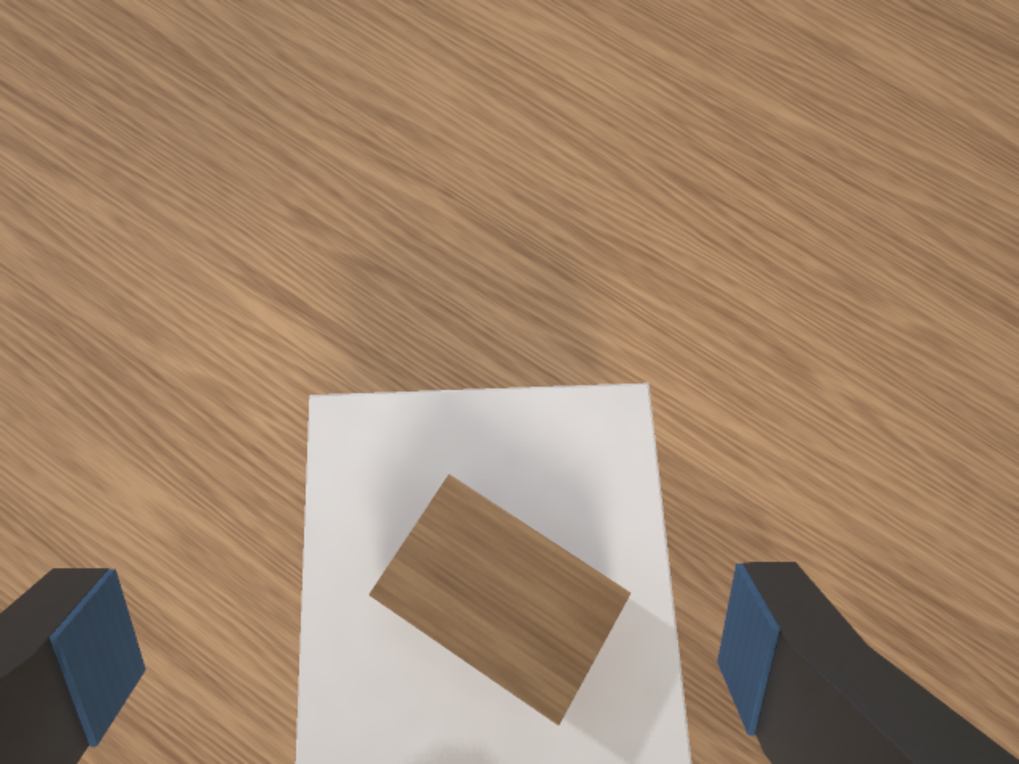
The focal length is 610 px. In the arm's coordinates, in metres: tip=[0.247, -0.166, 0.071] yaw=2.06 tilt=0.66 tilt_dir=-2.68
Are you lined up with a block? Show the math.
Block: pixel (502, 597)
Where the gripper would land if it went straight down: (444, 599)
Error right in the picture ≈ 0.013 m
Error up in the picture ≈ 0.000 m
Picture right, in the arm's axes = (cos(yaw), sin(yaw)) = (cos(2.06), sin(2.06)) = (-0.470, 0.883)
Picture up, in the arm's axes = (-sin(yaw), cos(yaw)) = (-0.883, -0.470)
Move = error right × picture right + error up × picture up = 0.013 × (-0.470, 0.883) + 0.000 × (-0.883, -0.470) = (-0.006, 0.011) m
Goal = tip + move = (0.247, -0.166) + (-0.006, 0.011) = (0.241, -0.155) m
Distance to move = √((-0.006)² + 0.011²) = 0.013 m
Lined up (within 0.02 m)? 0.013 < 0.02, so yes
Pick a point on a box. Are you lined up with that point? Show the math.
Box: pixel (546, 481)
Where the gripper would land if it went straight down: (444, 599)
Error right in the picture ≈ 0.026 m
Error up in the picture ≈ 0.028 m
Picture right, in the arm's axes = (cos(yaw), sin(yaw)) = (cos(2.06), sin(2.06)) = (-0.470, 0.883)
Picture up, in the arm's axes = (-sin(yaw), cos(yaw)) = (-0.883, -0.470)
Move = error right × picture right + error up × picture up = 0.026 × (-0.470, 0.883) + 0.028 × (-0.883, -0.470) = (-0.037, 0.010) m
Goal = tip + move = (0.247, -0.166) + (-0.037, 0.010) = (0.210, -0.156) m
Distance to move = √((-0.037)² + 0.010²) = 0.038 m
Lined up (within 0.02 m)? 0.038 ≥ 0.02, so no
